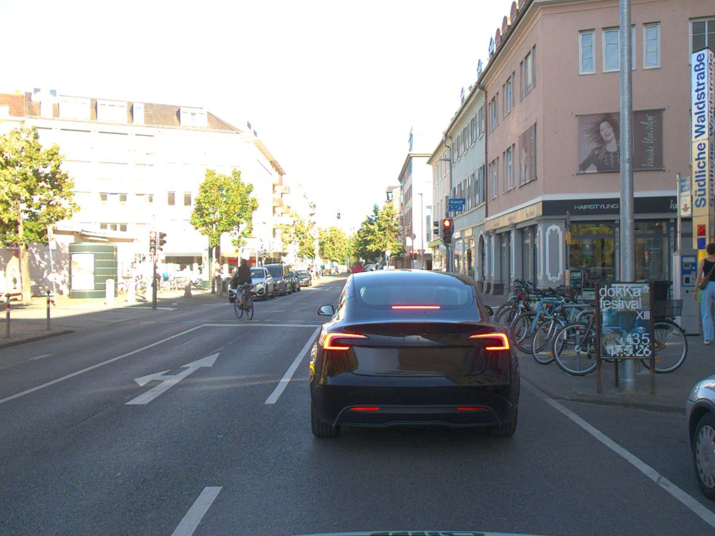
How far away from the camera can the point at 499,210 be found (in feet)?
118

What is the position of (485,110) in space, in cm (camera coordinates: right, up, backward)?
(714, 833, -3981)

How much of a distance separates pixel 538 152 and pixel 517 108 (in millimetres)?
4495

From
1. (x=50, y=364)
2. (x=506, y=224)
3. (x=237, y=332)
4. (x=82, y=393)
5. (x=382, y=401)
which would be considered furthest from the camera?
(x=506, y=224)

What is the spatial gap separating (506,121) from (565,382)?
86.9 ft

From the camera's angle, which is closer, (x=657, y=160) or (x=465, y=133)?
(x=657, y=160)

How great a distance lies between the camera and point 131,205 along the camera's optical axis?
80749mm

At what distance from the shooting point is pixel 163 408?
7874 millimetres

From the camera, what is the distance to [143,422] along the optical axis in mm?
7154

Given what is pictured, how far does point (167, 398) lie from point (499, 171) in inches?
1164

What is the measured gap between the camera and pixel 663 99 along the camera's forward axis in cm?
2560

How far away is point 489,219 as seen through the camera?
3837cm

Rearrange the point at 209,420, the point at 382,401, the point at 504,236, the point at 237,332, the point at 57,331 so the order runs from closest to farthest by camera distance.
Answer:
the point at 382,401 → the point at 209,420 → the point at 237,332 → the point at 57,331 → the point at 504,236

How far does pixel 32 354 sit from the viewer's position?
46.9 ft

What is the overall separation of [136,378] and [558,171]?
804 inches

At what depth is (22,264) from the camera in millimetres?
39900

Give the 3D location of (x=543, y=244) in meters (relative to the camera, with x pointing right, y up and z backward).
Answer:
(7.09, 0.84, -27.19)

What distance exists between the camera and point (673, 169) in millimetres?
25476

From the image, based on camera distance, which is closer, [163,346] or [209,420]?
[209,420]

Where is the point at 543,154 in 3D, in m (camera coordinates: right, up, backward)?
(7.10, 4.14, -27.24)

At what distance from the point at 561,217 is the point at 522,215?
3768mm

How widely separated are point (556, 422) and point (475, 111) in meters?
38.5

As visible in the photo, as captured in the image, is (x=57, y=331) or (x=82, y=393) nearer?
(x=82, y=393)
